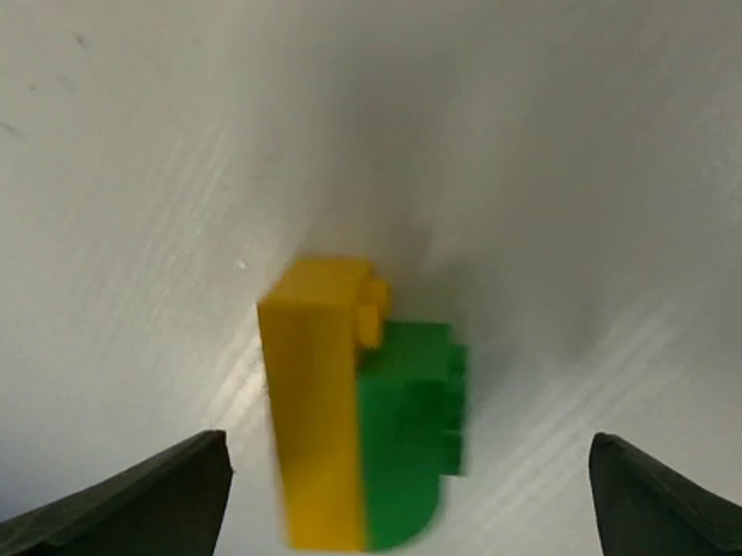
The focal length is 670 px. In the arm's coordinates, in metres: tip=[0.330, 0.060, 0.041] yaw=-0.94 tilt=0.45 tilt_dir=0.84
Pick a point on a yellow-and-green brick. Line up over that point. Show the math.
Yellow-and-green brick: at (361, 422)
Spot straight below the gripper: (407, 451)
Offset right in the picture ≈ -0.008 m
Offset up in the picture ≈ 0.011 m
Picture right, in the arm's axes = (cos(yaw), sin(yaw)) = (cos(-0.94), sin(-0.94)) = (0.590, -0.808)
Picture up, in the arm's axes = (-sin(yaw), cos(yaw)) = (0.808, 0.590)
Move = offset right × picture right + offset up × picture up = -0.008 × (0.590, -0.808) + 0.011 × (0.808, 0.590) = (0.004, 0.013) m
Target = tip + move = (0.330, 0.060) + (0.004, 0.013) = (0.334, 0.073) m
Length of the move = √(0.004² + 0.013²) = 0.014 m
Already lined up (within 0.02 m)? 0.014 < 0.02, so yes
